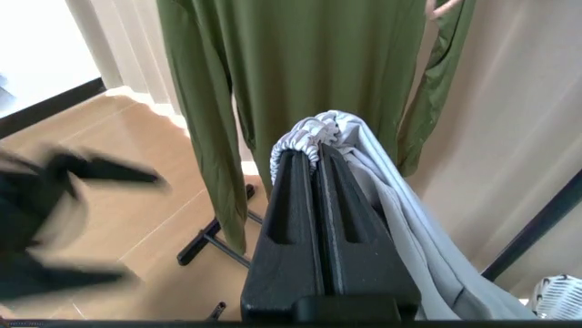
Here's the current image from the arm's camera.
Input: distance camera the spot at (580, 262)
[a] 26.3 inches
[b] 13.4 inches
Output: a
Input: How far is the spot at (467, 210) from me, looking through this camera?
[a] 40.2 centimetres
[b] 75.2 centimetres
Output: b
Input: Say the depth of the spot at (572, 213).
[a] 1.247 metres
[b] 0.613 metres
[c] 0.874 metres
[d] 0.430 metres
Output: b
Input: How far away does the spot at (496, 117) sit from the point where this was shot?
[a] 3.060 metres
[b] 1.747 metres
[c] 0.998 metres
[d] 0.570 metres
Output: d
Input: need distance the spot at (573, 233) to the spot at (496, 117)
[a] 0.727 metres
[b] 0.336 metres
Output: b
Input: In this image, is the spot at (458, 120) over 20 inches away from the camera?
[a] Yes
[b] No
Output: a
